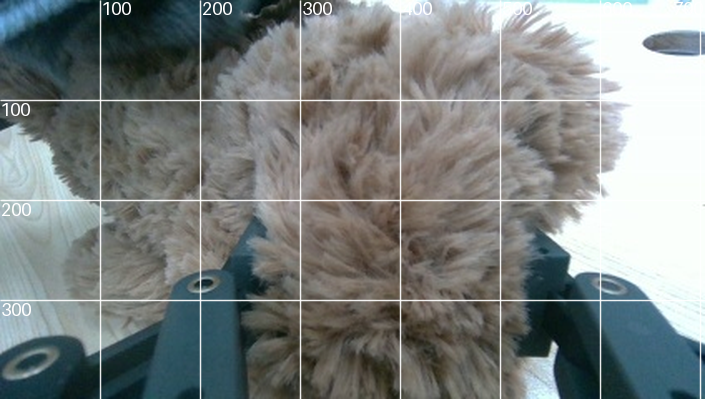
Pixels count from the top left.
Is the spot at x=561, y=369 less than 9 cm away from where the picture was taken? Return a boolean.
true
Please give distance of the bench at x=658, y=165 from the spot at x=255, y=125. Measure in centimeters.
A straight line from the bench at x=658, y=165 to the spot at x=255, y=125 would be 21.3 cm long.
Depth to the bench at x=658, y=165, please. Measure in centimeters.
The bench at x=658, y=165 is at a depth of 19.0 cm.
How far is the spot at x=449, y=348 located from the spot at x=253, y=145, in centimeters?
Taking depth into account, the spot at x=449, y=348 and the spot at x=253, y=145 are 6.1 cm apart.
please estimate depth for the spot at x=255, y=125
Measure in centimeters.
In this image, the depth of the spot at x=255, y=125 is roughly 8.5 cm.
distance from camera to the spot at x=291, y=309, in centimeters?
The distance between the lens and the spot at x=291, y=309 is 7.2 cm.
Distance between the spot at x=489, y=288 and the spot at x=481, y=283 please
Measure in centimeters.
The distance from the spot at x=489, y=288 to the spot at x=481, y=283 is 0.2 cm.
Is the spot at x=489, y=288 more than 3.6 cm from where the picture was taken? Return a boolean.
true
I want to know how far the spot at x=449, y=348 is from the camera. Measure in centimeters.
The spot at x=449, y=348 sits 6.9 cm from the camera.
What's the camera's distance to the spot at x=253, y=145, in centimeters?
The z-distance from the camera to the spot at x=253, y=145 is 8.5 cm.
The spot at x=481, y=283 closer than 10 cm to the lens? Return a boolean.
true
